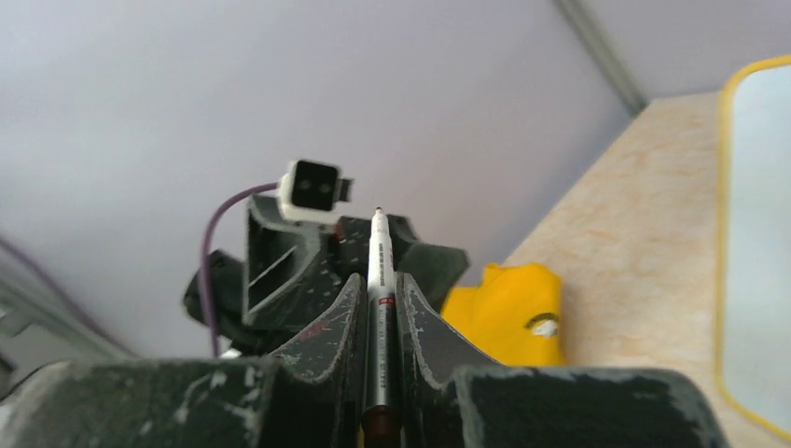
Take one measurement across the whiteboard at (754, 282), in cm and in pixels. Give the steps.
True span ≈ 27.7 cm
Opposite edges: (754, 64), (754, 420)
Apparent span = 420 - 64 = 356 px
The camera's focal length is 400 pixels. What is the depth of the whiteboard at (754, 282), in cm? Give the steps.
Distance = focal length · true span / apparent span = 400 · 27.7 / 356 = 31.1 cm
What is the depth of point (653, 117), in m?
0.755
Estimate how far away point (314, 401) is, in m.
0.043
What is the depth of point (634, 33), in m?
0.718
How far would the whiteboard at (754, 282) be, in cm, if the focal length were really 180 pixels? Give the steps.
Distance = focal length · true span / apparent span = 180 · 27.7 / 356 = 14.0 cm
